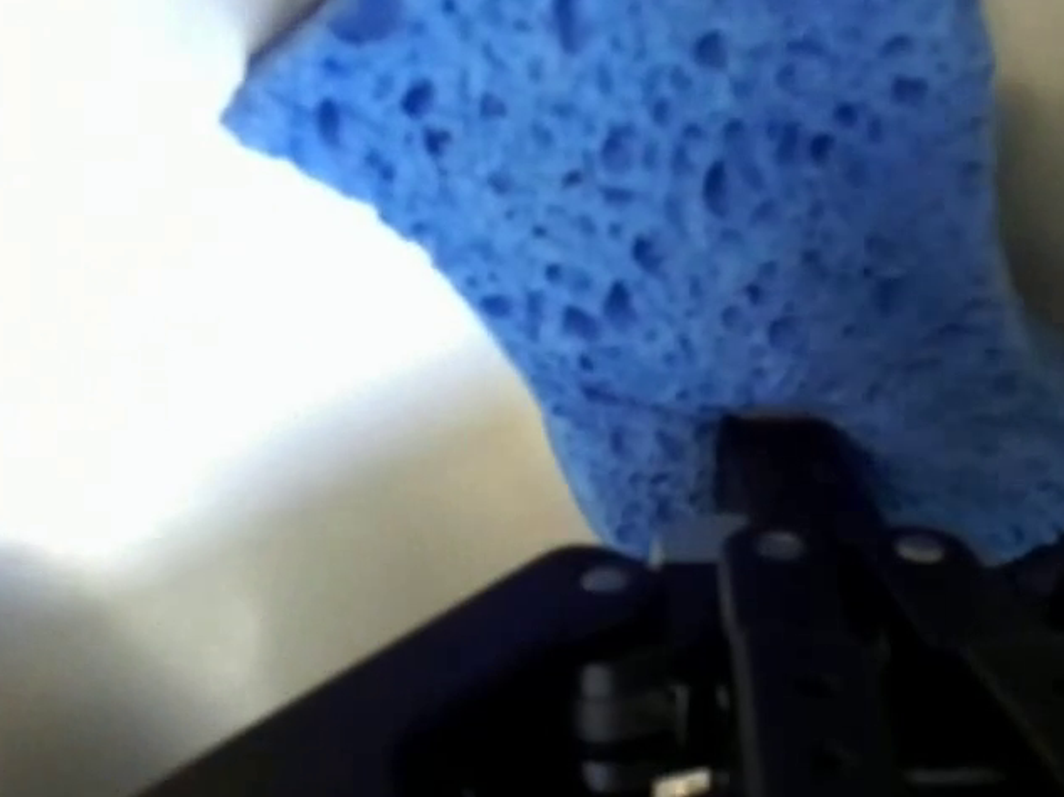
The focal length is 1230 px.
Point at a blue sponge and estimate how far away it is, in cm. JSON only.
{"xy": [634, 88], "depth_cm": 13.8}
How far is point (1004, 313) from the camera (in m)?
0.154
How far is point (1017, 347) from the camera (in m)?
0.155
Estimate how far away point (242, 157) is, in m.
0.153
